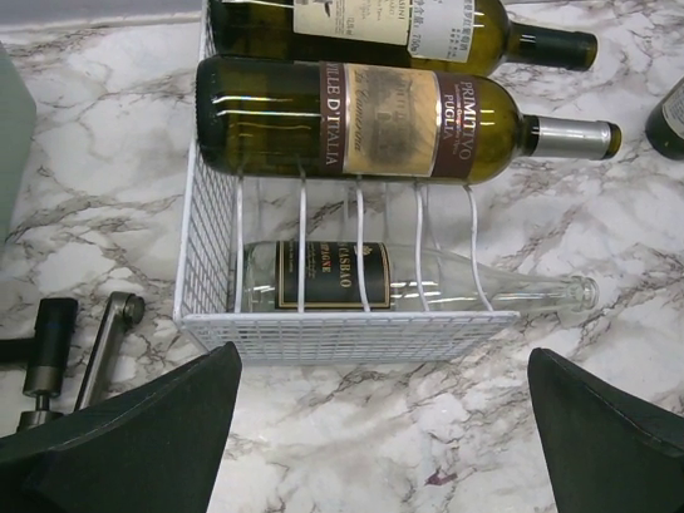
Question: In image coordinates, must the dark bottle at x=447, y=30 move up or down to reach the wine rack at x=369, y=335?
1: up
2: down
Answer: 2: down

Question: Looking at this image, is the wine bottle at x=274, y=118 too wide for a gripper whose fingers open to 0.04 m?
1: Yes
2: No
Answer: 1: Yes

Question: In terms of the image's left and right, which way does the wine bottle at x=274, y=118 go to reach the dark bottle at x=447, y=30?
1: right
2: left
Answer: 1: right

